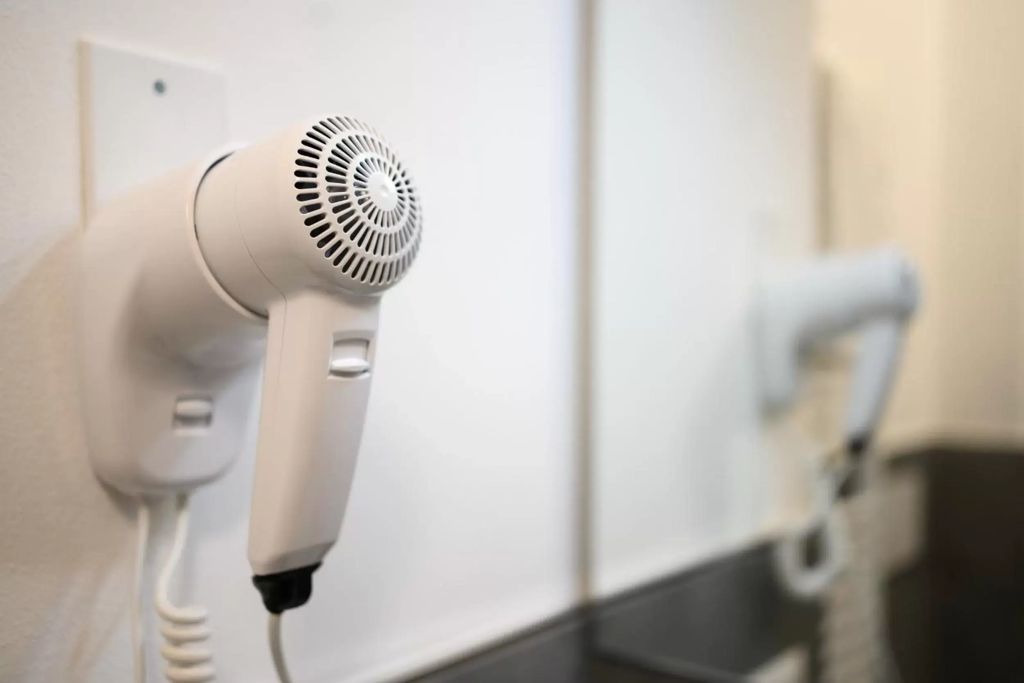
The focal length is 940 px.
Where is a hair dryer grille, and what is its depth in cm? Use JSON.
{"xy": [356, 201], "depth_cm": 34.9}
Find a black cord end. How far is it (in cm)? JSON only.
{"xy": [286, 588], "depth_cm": 39.4}
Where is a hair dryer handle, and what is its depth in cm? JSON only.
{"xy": [310, 428], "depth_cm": 36.9}
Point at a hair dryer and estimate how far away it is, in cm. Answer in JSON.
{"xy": [219, 312], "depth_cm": 38.9}
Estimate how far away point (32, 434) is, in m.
0.404
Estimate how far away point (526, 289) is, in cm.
63.8
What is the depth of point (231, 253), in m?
0.368
